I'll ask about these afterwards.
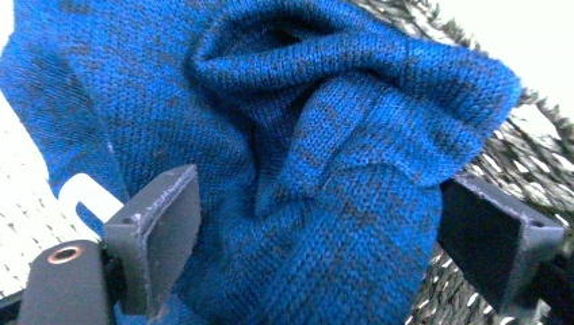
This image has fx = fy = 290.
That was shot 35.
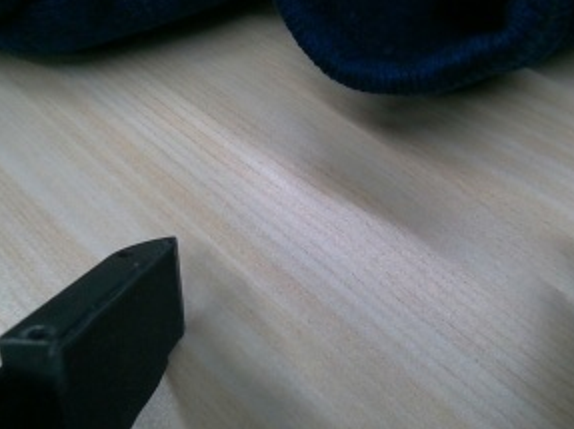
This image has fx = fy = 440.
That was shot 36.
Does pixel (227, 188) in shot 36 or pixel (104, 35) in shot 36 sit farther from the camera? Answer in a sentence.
In terms of distance to the camera, between pixel (227, 188) in shot 36 and pixel (104, 35) in shot 36 the larger belongs to pixel (104, 35) in shot 36.
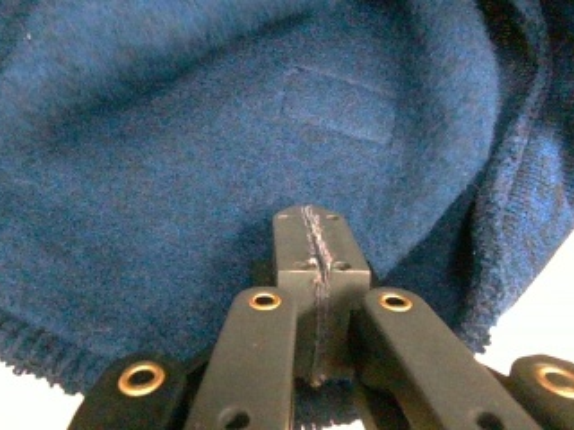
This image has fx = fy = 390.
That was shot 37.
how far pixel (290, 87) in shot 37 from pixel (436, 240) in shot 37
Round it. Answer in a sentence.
Going straight from pixel (290, 87) in shot 37 to pixel (436, 240) in shot 37 covers 2in.
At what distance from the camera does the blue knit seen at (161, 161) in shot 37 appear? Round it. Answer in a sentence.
The depth of the blue knit seen at (161, 161) in shot 37 is 4in.
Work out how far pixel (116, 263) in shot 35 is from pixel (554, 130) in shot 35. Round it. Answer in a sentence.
The estimated distance from pixel (554, 130) in shot 35 to pixel (116, 263) in shot 35 is 4in.
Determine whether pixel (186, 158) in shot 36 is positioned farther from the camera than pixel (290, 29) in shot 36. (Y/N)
Y.
